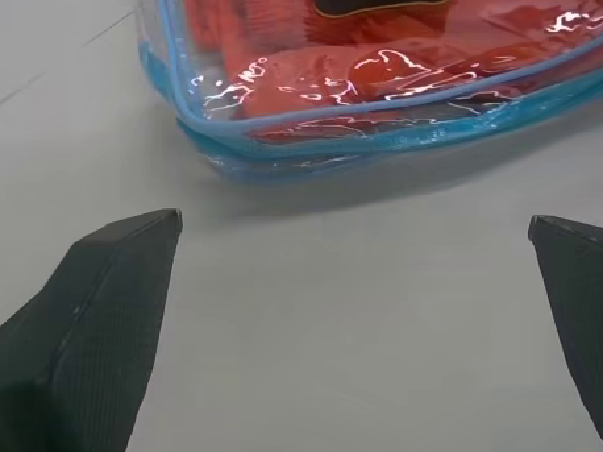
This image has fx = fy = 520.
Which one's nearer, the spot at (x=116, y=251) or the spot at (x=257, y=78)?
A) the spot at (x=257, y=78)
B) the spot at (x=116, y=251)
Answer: B
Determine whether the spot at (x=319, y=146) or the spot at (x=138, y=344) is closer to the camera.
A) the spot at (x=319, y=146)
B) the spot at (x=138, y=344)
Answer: B
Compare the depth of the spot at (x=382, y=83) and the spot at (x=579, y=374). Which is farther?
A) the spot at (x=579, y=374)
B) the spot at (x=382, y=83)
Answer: B
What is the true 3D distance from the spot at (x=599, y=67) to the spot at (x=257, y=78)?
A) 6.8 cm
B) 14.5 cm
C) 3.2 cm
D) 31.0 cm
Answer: B
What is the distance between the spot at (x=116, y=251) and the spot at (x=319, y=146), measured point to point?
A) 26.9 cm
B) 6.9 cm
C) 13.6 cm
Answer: C
